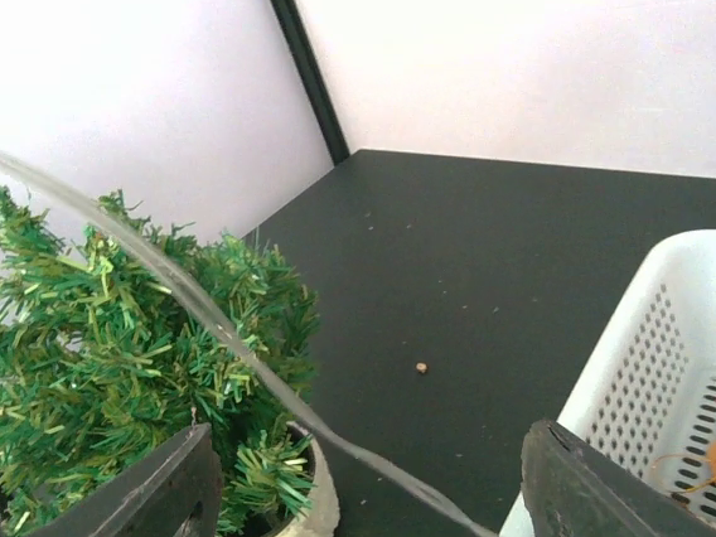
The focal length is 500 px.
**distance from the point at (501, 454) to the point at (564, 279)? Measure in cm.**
about 20.8 cm

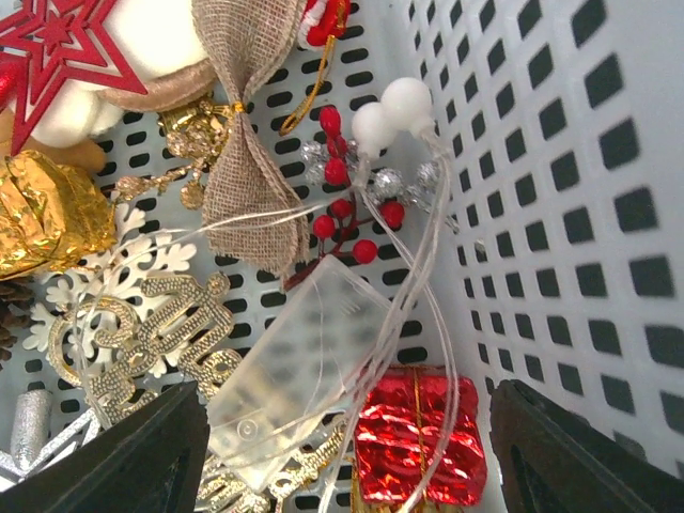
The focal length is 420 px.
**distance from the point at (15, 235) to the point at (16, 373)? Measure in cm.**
about 8.1 cm

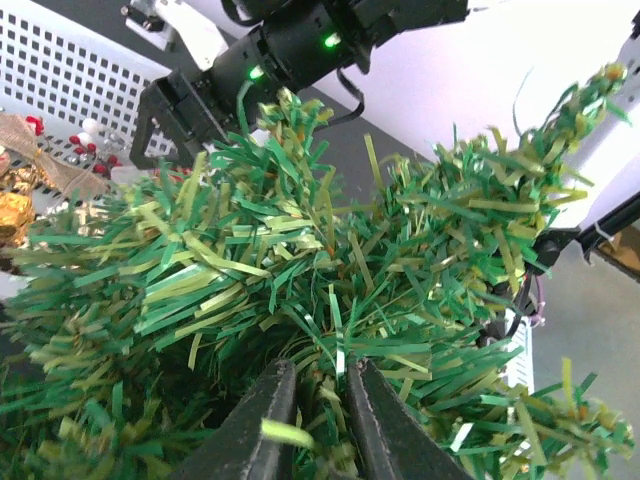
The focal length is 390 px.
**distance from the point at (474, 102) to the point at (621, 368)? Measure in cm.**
about 50.2 cm

